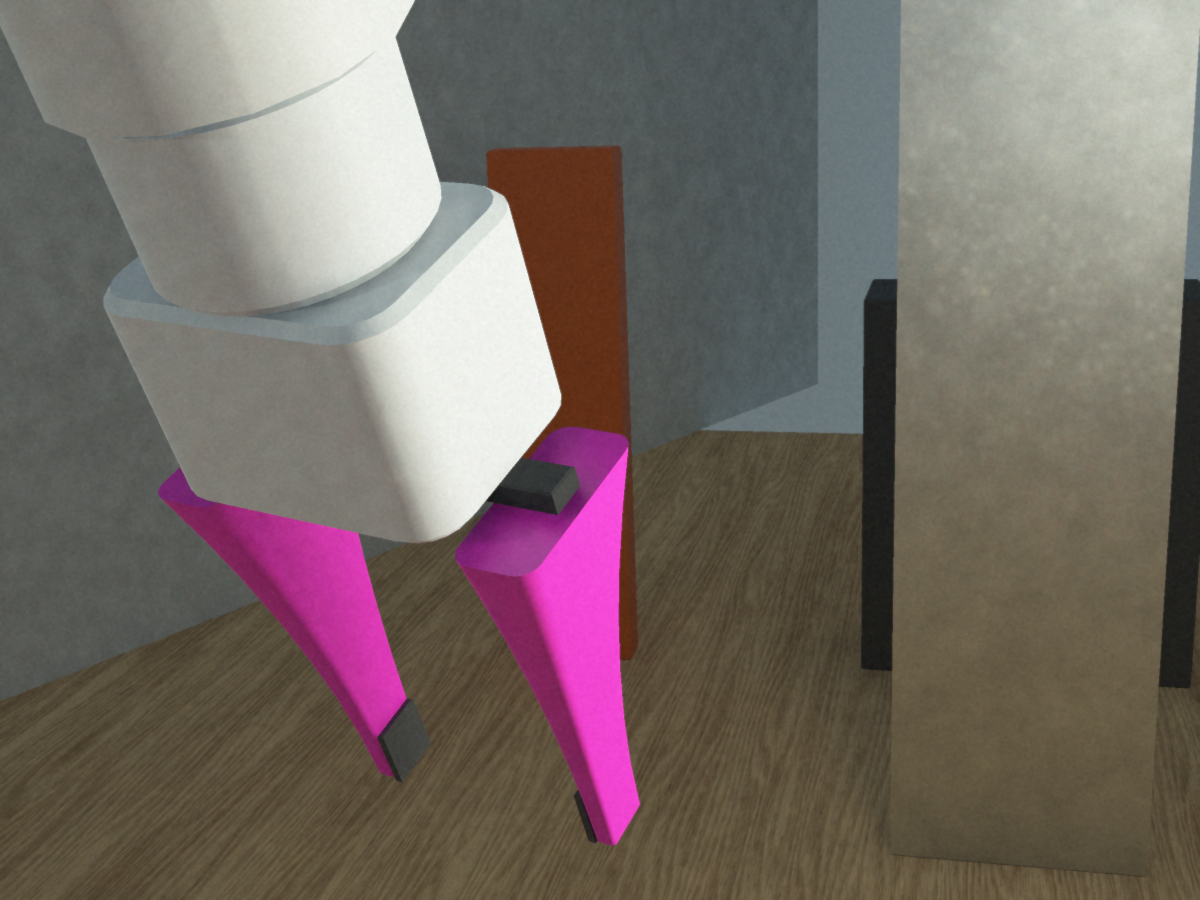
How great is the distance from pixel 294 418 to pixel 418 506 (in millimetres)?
29

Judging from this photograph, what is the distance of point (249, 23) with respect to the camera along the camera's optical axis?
24.1 centimetres

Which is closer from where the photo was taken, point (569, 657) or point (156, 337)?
point (156, 337)

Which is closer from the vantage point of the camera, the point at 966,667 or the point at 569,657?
the point at 569,657

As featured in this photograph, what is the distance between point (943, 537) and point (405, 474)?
5.761ft

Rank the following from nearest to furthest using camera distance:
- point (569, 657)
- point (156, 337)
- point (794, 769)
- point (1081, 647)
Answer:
point (156, 337) → point (569, 657) → point (1081, 647) → point (794, 769)

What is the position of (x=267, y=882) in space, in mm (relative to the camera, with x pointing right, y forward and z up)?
(-459, 2105, -597)

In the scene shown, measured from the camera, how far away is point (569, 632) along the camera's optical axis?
0.323 m

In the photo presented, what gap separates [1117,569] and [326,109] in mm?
1824

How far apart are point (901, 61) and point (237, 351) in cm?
166.6

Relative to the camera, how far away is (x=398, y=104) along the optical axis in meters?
0.275

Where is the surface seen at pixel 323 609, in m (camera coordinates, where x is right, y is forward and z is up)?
(-0.068, 0.372, -0.039)

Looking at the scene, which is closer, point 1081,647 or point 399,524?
point 399,524

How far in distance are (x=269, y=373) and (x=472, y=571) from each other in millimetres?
56

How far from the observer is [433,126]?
3.406m

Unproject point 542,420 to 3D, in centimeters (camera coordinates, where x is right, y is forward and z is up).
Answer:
(-1.2, 31.8, 0.6)

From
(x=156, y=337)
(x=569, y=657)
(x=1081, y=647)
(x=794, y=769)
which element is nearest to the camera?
(x=156, y=337)

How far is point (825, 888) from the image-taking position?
6.683 ft

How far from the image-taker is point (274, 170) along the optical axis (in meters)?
0.260

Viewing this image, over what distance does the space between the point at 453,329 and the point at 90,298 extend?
2.658 metres

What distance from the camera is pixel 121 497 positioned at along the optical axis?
9.458 feet

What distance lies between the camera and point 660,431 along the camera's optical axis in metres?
4.264

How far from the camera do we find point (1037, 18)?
1.783 meters
